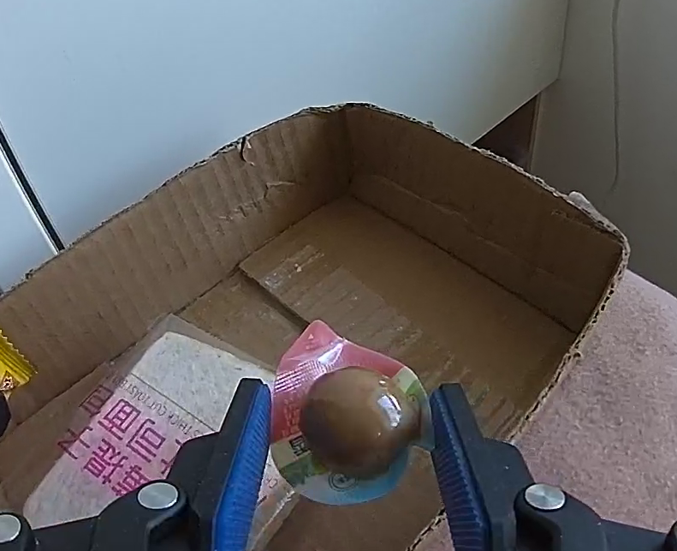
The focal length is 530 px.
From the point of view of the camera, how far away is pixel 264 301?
248 mm

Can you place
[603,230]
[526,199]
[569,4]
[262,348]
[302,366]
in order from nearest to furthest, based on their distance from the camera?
[302,366]
[603,230]
[526,199]
[262,348]
[569,4]

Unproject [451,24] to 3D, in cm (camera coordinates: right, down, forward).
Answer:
(9.7, -21.6, 41.1)

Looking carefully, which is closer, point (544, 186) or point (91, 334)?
point (544, 186)

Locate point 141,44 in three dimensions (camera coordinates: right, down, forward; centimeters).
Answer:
(-10.0, -11.6, 23.5)

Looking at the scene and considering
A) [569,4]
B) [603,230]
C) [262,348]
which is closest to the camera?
[603,230]

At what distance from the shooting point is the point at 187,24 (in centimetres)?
24.8

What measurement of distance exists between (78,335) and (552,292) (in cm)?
21.1

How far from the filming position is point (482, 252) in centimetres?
24.1

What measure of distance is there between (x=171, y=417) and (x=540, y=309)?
16.3cm

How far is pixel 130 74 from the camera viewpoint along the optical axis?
24.0 cm

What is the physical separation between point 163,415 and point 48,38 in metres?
0.174

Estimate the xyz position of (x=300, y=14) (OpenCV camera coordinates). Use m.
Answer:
(-0.024, -0.161, 0.299)

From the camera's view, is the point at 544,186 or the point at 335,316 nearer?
the point at 544,186

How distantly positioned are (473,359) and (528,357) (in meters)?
0.024

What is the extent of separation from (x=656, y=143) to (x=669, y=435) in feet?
1.623

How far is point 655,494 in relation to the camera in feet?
0.545

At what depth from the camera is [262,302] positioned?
0.247 meters

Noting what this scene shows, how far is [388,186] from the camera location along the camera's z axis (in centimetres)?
26.8

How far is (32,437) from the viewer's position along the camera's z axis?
0.661 ft

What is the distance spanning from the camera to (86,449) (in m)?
0.154

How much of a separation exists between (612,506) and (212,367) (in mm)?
159
